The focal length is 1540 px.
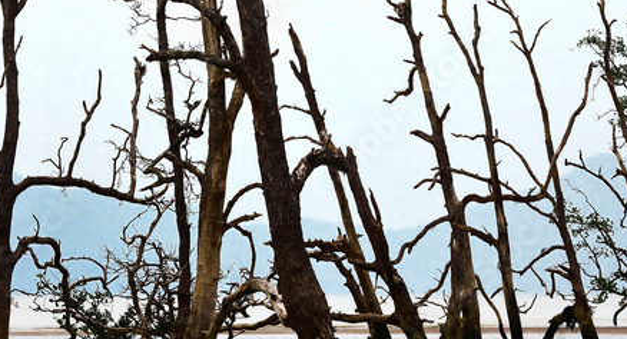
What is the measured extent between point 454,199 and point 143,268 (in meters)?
15.2

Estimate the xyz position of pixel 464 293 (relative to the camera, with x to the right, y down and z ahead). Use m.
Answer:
(3.98, 3.28, 40.37)

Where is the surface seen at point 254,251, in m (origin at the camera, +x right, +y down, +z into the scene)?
(-0.77, 1.06, 19.84)

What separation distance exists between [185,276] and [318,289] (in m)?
11.5

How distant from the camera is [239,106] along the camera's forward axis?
15774mm

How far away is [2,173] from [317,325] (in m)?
16.6

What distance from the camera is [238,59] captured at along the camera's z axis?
13318mm

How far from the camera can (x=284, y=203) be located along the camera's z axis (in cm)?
1334

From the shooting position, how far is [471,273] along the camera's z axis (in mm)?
40367

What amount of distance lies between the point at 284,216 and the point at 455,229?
2630cm

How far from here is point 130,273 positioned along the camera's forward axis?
21554 mm

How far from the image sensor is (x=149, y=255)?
30706 mm

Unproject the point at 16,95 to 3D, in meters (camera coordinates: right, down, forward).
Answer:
(-5.47, -1.37, 28.36)

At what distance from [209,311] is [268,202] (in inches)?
306

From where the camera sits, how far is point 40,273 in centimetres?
2978

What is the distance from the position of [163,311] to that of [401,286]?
29.0 feet

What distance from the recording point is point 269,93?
13493 mm

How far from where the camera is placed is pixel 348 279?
36512 millimetres
